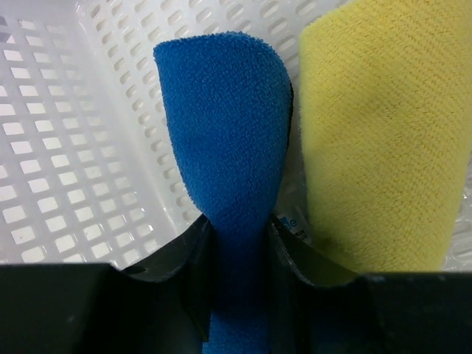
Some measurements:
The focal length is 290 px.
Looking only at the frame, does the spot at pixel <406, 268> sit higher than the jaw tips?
No.
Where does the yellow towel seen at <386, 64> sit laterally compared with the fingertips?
Just about 4.6 cm right.
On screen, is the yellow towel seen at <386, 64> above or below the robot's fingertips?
In the image, the yellow towel seen at <386, 64> is above the robot's fingertips.
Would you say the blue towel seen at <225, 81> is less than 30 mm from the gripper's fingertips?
No
